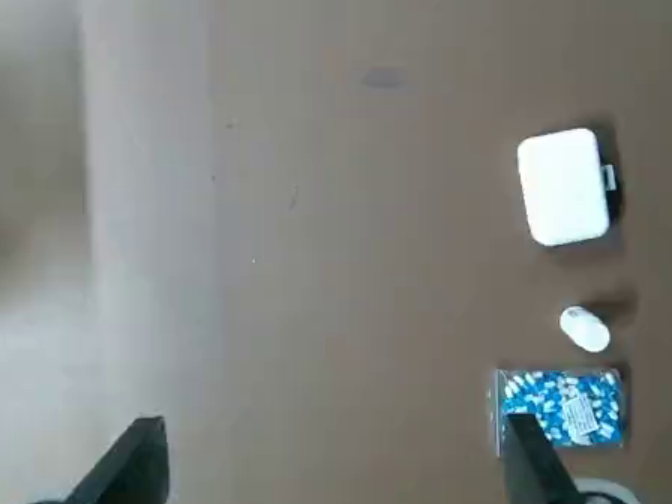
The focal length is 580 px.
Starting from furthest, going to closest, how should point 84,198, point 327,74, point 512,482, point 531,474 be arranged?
1. point 84,198
2. point 327,74
3. point 512,482
4. point 531,474

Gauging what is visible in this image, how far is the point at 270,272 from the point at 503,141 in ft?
0.905

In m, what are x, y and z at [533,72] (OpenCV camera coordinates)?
(0.199, -0.181, 0.566)

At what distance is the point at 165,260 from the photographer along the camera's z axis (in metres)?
0.622

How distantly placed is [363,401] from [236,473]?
6.39 inches

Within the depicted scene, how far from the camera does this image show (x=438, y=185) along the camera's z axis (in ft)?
1.938

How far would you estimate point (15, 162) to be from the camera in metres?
0.616

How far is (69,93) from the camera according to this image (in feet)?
1.970

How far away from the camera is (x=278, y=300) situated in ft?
2.038

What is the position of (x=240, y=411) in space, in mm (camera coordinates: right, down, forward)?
(-102, 171, 644)

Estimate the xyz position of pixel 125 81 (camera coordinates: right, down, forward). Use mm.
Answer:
(-214, -174, 595)

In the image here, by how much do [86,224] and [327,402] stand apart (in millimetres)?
317

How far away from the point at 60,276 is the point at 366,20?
1.368 feet

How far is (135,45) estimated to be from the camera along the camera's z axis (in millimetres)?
588

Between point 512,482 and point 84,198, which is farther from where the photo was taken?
point 84,198

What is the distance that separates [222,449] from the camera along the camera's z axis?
0.652 metres

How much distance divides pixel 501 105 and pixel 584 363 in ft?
0.942

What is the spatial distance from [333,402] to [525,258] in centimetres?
25.5

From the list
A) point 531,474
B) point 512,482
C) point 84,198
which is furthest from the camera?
point 84,198

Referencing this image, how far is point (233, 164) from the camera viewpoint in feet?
1.971

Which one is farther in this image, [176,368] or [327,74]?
[176,368]

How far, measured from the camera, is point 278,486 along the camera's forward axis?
655mm

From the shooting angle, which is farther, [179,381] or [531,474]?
[179,381]
